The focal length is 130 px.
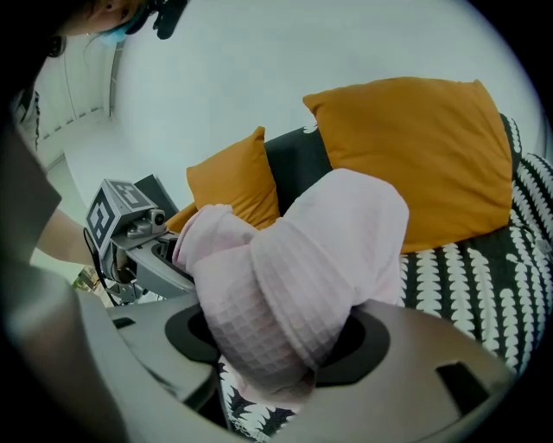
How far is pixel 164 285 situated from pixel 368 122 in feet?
1.159

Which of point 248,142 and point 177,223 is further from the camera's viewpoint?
point 177,223

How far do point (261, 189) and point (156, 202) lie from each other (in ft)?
5.088

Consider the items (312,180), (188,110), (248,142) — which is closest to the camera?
(248,142)

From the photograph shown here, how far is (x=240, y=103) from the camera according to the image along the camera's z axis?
42.2 centimetres

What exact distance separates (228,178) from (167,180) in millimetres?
1219

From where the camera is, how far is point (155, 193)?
3.826ft

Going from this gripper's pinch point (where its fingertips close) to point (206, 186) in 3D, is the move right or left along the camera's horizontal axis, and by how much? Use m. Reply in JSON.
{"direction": "left", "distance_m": 0.245}

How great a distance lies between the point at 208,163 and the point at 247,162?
0.175 meters

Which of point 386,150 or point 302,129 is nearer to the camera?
point 386,150

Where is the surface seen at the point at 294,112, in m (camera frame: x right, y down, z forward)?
(0.064, -0.370, 0.372)

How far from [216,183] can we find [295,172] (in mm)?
262

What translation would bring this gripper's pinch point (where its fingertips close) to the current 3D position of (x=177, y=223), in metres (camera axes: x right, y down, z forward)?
(-0.535, -0.029, 0.514)

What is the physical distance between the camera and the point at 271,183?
0.384 metres

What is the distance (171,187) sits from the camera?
110.3cm

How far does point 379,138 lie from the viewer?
0.158 m

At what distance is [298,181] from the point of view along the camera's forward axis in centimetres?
41.3

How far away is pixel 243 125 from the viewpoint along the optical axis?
1.573ft

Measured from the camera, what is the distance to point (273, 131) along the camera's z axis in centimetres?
44.7

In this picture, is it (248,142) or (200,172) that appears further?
(200,172)

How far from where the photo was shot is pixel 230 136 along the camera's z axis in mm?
538

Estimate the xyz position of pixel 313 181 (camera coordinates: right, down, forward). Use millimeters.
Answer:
(117, -119, 388)

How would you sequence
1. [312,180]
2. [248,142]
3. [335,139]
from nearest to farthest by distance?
[335,139] < [248,142] < [312,180]

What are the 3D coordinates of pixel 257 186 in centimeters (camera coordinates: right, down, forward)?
(-5.2, -9.3, 36.1)

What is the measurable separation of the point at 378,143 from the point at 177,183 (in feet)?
4.502

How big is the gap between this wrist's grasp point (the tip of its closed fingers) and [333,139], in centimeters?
26.1
